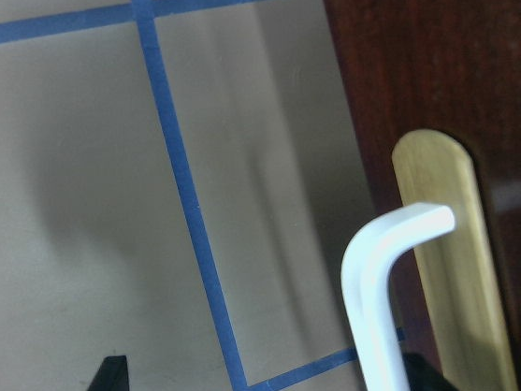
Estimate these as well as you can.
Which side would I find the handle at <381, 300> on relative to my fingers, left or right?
right
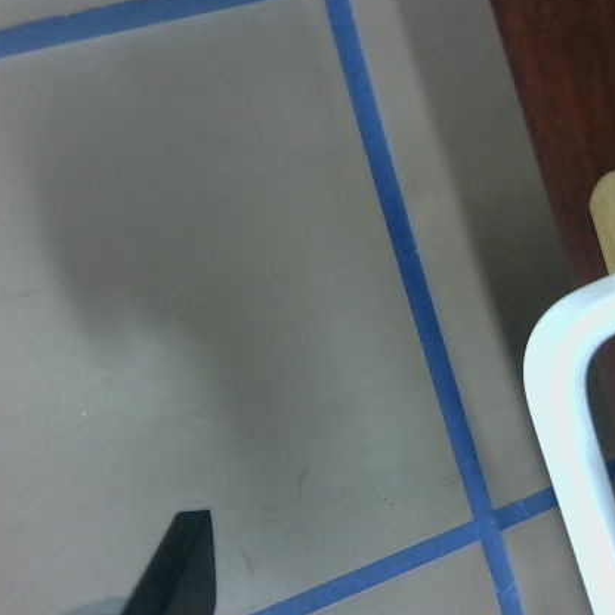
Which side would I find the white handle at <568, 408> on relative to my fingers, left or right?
right
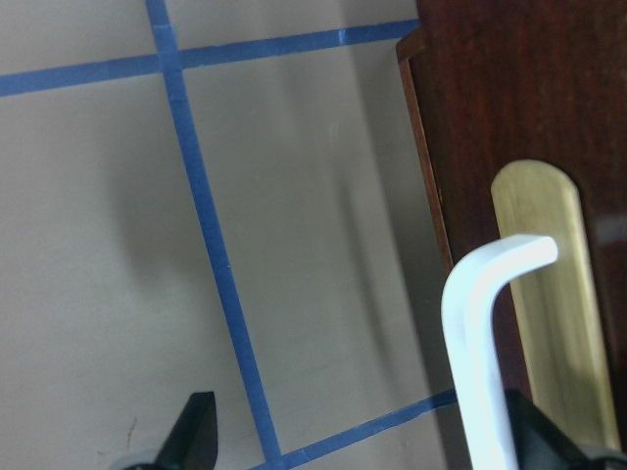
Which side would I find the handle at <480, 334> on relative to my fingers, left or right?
right
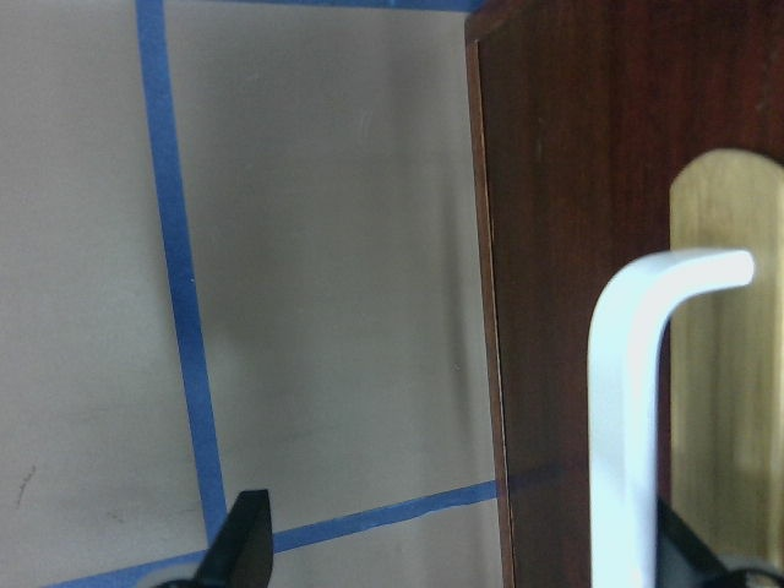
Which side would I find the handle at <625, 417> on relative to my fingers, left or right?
right
